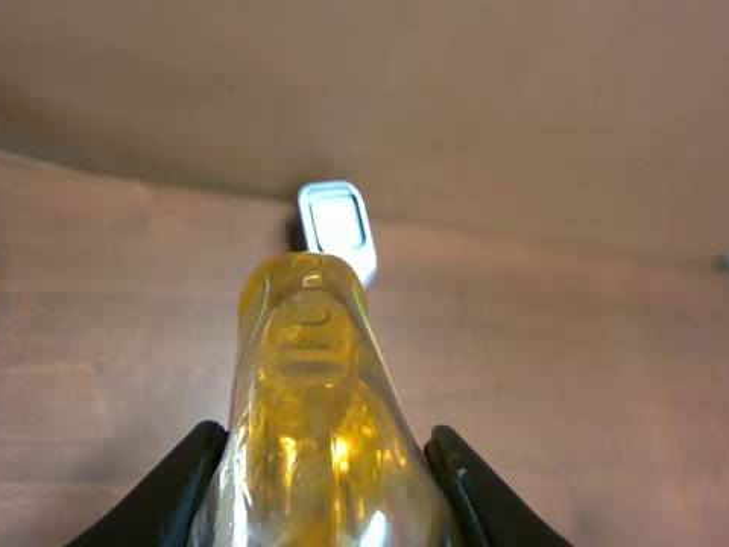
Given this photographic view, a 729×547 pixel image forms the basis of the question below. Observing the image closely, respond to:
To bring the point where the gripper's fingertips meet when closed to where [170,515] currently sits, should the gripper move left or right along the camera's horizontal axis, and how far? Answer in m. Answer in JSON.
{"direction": "left", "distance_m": 0.017}

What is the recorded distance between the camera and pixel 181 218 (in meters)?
0.64

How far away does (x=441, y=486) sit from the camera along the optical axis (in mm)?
82

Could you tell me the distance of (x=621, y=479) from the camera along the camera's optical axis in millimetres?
718

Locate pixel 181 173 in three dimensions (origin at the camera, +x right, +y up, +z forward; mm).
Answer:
(-248, 135, 649)

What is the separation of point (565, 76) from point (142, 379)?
0.58 metres

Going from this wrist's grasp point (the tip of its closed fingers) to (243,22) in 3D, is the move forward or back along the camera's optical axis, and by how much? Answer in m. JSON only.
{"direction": "forward", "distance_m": 0.367}

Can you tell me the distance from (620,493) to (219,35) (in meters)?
0.77

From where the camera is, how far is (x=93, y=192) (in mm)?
612

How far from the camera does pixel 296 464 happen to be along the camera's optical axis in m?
0.07

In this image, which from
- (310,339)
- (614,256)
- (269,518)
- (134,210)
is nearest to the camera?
(269,518)

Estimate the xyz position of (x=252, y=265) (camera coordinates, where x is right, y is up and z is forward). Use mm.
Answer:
(-150, 11, 652)

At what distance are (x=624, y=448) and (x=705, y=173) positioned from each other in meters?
0.41

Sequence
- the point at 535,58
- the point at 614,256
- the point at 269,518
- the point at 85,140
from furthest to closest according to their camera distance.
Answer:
1. the point at 614,256
2. the point at 85,140
3. the point at 535,58
4. the point at 269,518

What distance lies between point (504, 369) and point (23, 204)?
0.68m

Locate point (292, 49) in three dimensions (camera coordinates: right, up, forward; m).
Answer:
(-0.074, 0.227, 0.494)

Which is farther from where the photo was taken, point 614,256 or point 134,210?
point 614,256

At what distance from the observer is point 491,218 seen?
80.4 cm

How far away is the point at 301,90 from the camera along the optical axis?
543 millimetres

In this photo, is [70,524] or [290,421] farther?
[70,524]

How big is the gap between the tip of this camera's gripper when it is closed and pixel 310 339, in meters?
0.02

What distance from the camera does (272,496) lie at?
72mm

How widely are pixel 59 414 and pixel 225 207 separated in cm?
33.0

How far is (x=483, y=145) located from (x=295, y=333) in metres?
0.60

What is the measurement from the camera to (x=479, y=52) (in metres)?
0.52

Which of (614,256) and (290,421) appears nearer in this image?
(290,421)

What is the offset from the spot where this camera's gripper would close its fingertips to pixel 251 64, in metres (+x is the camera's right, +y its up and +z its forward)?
(-0.110, 0.252, 0.412)
